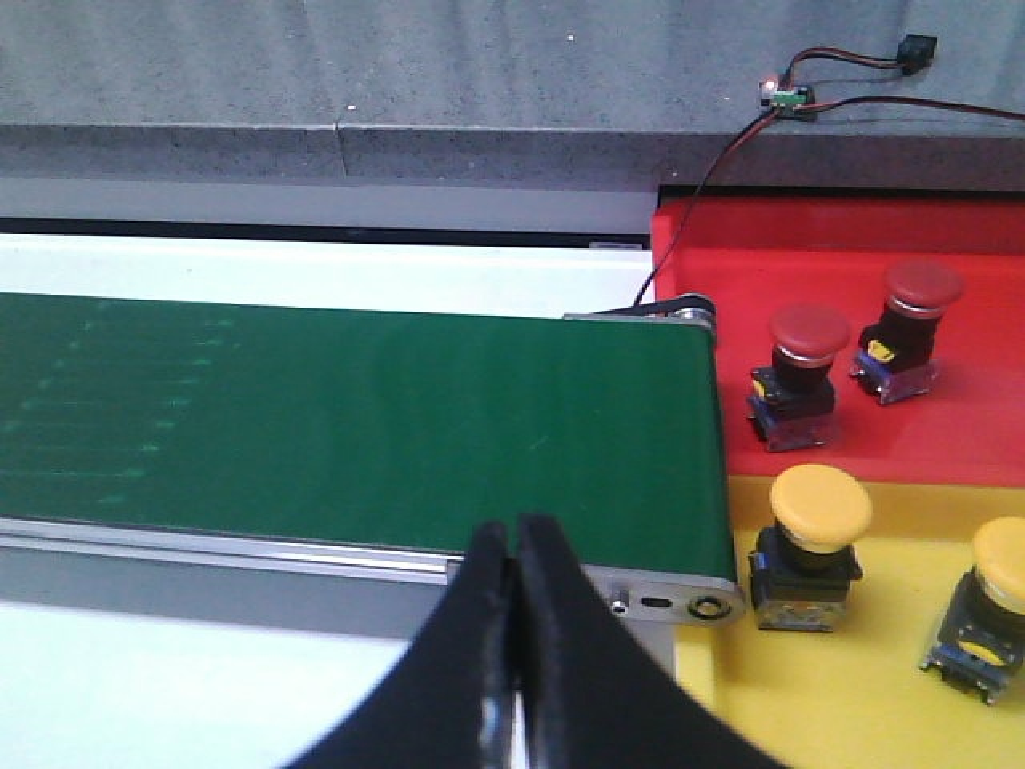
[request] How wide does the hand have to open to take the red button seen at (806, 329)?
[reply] About 3.7 cm
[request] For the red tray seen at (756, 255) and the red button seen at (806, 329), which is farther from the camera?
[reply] The red tray
